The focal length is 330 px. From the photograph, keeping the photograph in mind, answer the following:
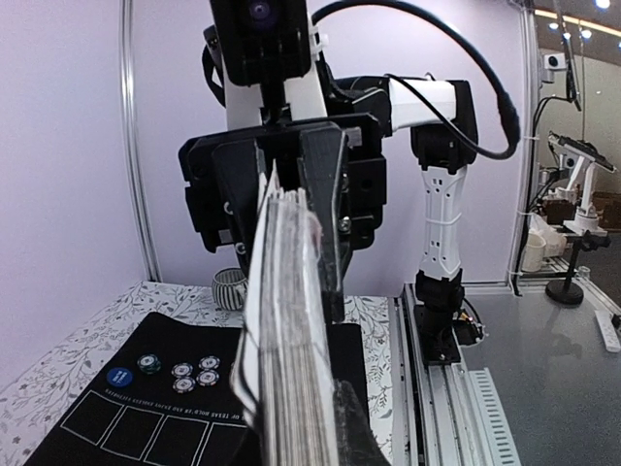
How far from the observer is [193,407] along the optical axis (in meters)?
0.447

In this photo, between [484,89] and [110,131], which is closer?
[484,89]

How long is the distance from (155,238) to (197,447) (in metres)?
0.683

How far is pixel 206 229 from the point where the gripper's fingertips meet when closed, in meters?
0.111

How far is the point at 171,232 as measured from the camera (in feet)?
2.959

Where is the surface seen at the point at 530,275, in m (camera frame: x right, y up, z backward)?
(0.635, -0.133, -0.792)

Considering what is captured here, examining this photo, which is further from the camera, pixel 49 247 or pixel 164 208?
pixel 164 208

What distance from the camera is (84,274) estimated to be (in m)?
0.678

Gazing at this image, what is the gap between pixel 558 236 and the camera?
88.6cm

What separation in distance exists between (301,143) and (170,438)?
0.460 metres

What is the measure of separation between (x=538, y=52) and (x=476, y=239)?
1.590 feet

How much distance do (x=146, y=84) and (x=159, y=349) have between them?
682mm

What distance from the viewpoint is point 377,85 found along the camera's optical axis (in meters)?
0.256

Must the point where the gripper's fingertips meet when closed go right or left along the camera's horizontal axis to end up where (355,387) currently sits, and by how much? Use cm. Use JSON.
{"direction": "right", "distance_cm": 7.6}

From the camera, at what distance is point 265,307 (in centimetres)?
6.3

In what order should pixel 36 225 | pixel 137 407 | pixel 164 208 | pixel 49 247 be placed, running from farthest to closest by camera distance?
1. pixel 164 208
2. pixel 49 247
3. pixel 36 225
4. pixel 137 407

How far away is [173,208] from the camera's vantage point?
2.876ft

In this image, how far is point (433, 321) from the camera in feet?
1.882

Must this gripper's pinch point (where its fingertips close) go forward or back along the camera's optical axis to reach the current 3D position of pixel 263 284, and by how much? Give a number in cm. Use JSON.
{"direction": "back", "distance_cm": 2.6}

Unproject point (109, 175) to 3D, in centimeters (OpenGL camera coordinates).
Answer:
(-52.5, 14.1, -76.2)

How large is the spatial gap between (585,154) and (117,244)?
1.186 meters

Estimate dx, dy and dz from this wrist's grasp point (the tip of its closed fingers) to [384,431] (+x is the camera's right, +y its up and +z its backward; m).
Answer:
(0.108, -0.232, -0.302)

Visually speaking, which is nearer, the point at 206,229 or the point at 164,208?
the point at 206,229

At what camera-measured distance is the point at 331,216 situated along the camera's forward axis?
112 millimetres

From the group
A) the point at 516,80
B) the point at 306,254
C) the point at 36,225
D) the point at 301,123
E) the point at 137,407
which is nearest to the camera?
the point at 306,254

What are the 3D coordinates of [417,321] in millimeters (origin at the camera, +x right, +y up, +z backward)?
(227, -192, -640)

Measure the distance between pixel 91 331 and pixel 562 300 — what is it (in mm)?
1130
